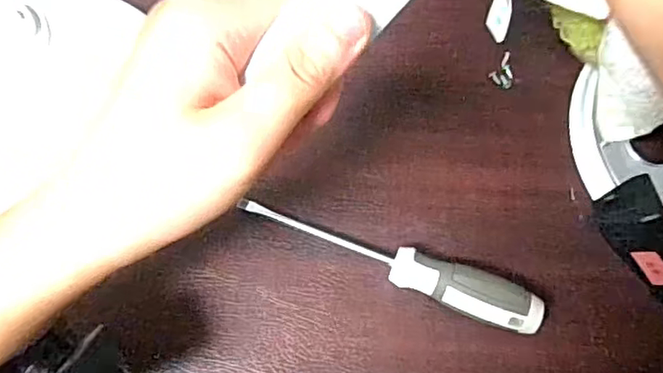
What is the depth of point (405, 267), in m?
0.328
